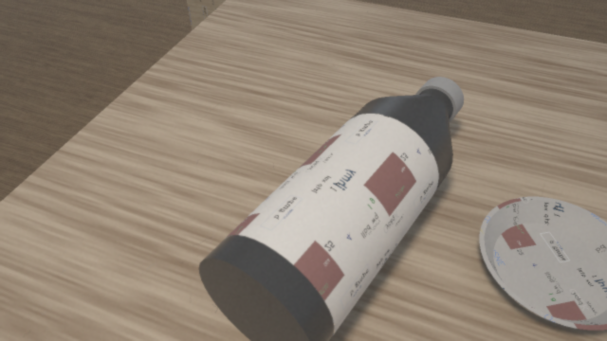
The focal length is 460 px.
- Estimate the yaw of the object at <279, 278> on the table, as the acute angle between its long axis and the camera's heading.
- 36 degrees
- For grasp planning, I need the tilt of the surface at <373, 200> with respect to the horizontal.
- 35 degrees
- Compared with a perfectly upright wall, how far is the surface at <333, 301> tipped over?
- 27 degrees
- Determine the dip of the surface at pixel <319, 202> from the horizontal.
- 2 degrees
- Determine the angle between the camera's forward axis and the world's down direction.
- 45 degrees
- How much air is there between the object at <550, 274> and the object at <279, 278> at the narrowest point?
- 3.1 centimeters
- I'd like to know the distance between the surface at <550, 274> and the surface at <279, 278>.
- 16.1 centimeters
